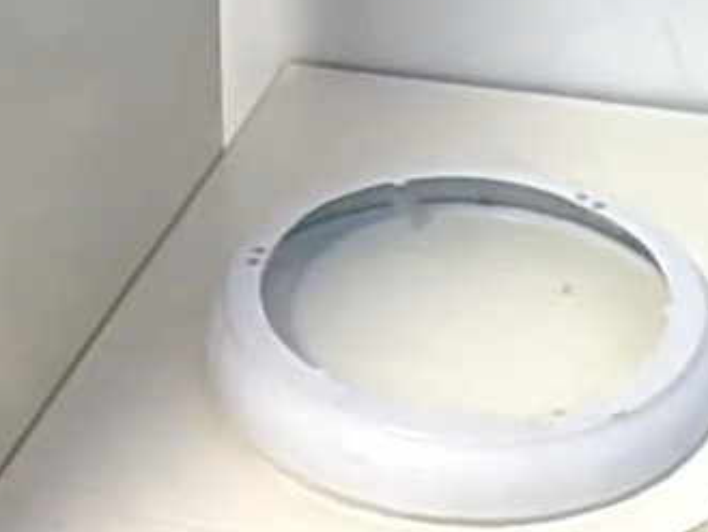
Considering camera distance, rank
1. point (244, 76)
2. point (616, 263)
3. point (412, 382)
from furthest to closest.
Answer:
point (244, 76)
point (616, 263)
point (412, 382)

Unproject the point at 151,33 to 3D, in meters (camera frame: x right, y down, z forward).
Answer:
(-0.086, -0.099, 0.609)

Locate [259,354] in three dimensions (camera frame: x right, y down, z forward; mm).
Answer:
(-36, 33, 543)

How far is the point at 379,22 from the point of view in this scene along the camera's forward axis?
0.80m

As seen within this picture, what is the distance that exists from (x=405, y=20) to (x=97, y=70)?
0.27 meters

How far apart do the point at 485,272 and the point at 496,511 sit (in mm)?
163

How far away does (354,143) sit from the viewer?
0.76 m

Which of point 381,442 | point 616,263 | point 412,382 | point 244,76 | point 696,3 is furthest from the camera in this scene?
point 244,76

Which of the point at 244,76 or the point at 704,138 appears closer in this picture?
the point at 704,138

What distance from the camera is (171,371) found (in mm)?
583

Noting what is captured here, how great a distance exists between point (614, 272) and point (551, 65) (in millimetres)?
188

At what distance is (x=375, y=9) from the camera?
2.599 feet

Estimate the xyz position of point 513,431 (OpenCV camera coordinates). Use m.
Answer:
(0.055, 0.058, 0.508)

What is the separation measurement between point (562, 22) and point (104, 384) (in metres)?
0.34

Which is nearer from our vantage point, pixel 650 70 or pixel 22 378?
pixel 22 378

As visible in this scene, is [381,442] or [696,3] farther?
[696,3]

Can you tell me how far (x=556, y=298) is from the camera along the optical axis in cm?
62.9

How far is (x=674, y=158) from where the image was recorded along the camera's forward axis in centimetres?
73.8

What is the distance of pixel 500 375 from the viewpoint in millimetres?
586

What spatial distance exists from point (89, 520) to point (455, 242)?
22.9cm

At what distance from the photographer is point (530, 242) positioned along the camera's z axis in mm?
660

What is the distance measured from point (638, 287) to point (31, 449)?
266 mm

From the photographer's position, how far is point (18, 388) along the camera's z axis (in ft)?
1.76
